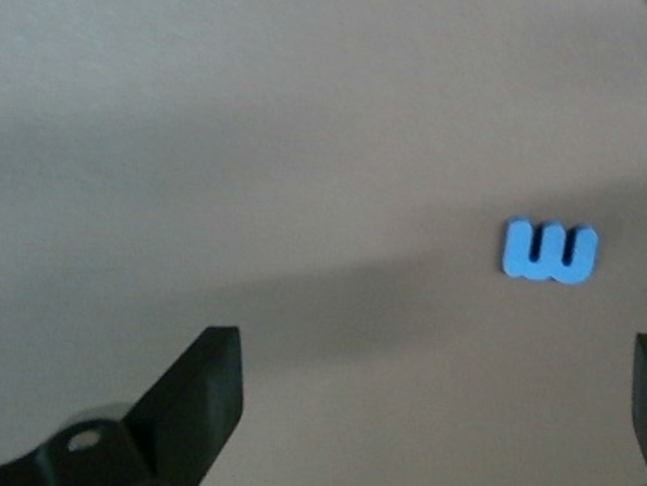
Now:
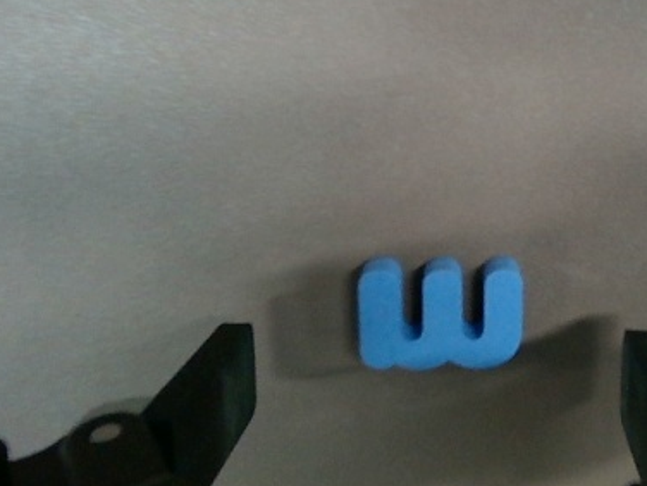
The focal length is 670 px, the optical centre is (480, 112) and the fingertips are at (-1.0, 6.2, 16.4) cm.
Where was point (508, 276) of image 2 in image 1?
[589, 234]
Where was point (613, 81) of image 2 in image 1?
out of view
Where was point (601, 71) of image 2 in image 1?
out of view
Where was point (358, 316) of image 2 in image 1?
[505, 246]
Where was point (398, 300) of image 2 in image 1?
[529, 240]
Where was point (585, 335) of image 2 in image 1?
[626, 271]
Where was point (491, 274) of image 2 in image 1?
[579, 233]
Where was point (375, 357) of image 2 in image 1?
[511, 270]
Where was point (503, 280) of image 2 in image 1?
[586, 236]
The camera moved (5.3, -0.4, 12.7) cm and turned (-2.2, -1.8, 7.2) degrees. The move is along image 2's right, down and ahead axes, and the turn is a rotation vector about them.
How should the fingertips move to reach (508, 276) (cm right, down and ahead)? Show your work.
Same point in image 1: (589, 234)
Lens distortion: small
Without the rotation = (589, 234) rotated by (2.2, 1.8, -7.2) degrees = (623, 192)
Disparity in x = 623 - 508 = 115 px
Pixels from centre = 623 - 480 = 143 px
Depth = (focal length * move right - pixels from centre * move ahead) / disparity = (670 * 5.3 - 143 * 12.7) / 115 = (3551 - 1816.1) / 115 = 1734.9 / 115 = 15.1 cm
Right of the camera = (x - centre x) * depth / focal length = (508 - 480) * 15.1 / 670 = 0.6 cm
Down from the camera = (y - centre y) * depth / focal length = (276 - 112) * 15.1 / 670 = 3.7 cm
Offset = (right, down, depth) - fingertips = (0.6, 3.7, 15.1) - (-1.0, 6.2, 16.4) = (1.6, -2.5, -1.3) cm
Between the fingers? no
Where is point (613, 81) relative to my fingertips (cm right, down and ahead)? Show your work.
Same point in image 1: out of view, so can't triangulate
Estimated depth: about 14.8 cm
Right of the camera = (x - centre x) * depth / focal length = (613 - 480) * 14.8 / 670 = 2.9 cm
Down from the camera = (y - centre y) * depth / focal length = (81 - 112) * 14.8 / 670 = -0.7 cm
Offset = (right, down, depth) - fingertips = (2.9, -0.7, 14.8) - (-1.0, 6.2, 16.4) = (3.9, -6.9, -1.6) cm
Between the fingers? no
